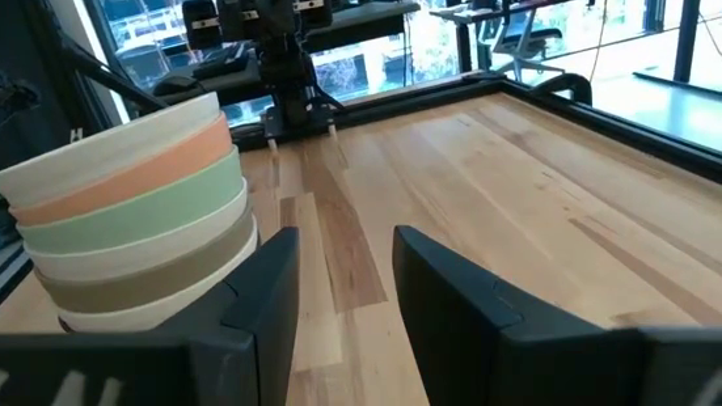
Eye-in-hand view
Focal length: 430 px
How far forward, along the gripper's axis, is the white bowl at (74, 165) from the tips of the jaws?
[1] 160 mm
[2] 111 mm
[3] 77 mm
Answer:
[2]
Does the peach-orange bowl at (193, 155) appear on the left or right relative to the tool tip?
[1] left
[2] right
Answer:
[1]
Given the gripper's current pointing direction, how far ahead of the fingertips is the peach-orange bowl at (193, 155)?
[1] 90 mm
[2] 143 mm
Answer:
[2]
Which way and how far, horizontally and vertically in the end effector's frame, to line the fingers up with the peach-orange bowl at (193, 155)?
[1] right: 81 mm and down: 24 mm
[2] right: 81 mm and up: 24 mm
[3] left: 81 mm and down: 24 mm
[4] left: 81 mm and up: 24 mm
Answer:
[3]
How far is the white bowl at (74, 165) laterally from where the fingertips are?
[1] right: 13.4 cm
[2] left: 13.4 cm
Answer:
[2]
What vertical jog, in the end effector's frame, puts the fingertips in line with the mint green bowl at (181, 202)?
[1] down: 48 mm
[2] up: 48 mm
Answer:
[1]
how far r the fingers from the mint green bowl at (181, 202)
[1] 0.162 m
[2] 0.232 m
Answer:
[1]
